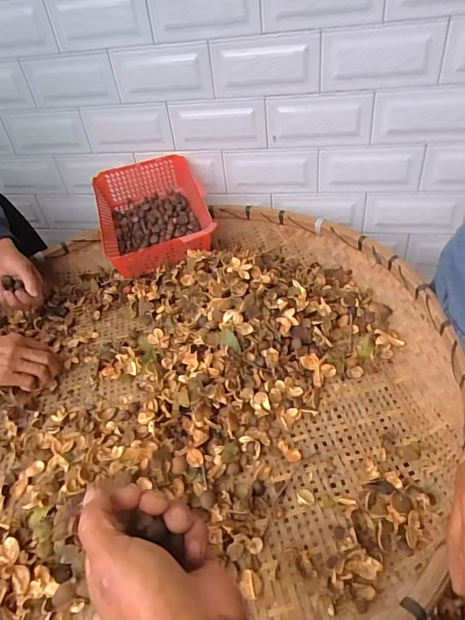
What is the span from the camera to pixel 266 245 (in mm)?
897

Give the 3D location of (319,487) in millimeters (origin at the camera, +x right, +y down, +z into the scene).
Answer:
(102, 207, 492)

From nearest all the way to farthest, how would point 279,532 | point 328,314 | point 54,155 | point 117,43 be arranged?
point 279,532, point 328,314, point 117,43, point 54,155

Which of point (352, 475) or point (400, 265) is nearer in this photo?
point (352, 475)

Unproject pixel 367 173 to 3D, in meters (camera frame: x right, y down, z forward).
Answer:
(0.277, -0.279, 0.861)

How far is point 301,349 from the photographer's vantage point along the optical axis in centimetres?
62.3

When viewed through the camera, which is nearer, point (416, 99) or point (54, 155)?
point (416, 99)

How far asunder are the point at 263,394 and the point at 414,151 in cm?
57.8

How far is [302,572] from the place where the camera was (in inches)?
17.02

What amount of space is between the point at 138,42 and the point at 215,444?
0.778 metres

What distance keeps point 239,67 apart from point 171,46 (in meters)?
0.141

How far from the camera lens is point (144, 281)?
0.794 m

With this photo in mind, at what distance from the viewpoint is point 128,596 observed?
235 mm

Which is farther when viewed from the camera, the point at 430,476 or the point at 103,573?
the point at 430,476

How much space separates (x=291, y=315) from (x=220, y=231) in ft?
1.194

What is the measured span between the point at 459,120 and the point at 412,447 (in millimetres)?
601

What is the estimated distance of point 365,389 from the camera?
0.584 meters

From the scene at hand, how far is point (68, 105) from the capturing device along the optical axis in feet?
3.104

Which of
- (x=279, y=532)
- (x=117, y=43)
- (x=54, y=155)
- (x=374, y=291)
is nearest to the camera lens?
(x=279, y=532)

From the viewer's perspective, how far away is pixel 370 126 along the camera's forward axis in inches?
31.56

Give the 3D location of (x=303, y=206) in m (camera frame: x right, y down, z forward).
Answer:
(0.158, -0.229, 0.936)

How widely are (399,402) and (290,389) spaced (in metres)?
0.144

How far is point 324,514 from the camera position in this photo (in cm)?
47.0
